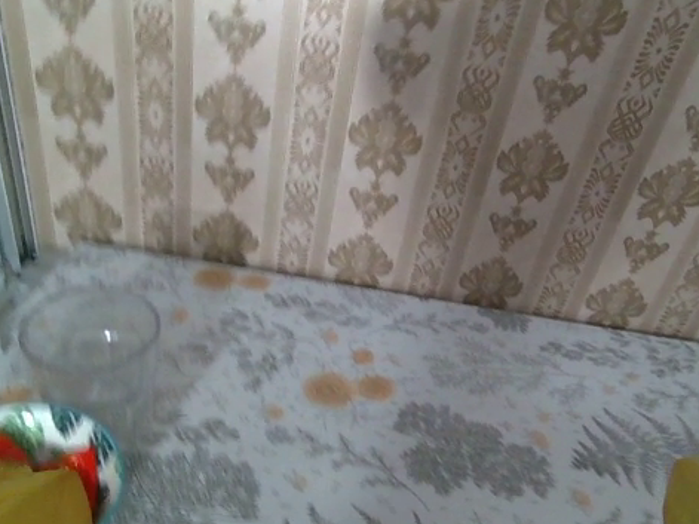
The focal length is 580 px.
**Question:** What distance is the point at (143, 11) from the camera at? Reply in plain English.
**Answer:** 49.3cm, roughly.

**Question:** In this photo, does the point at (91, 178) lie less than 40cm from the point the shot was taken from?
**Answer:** No

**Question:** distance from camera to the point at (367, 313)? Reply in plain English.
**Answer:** About 57.8cm.

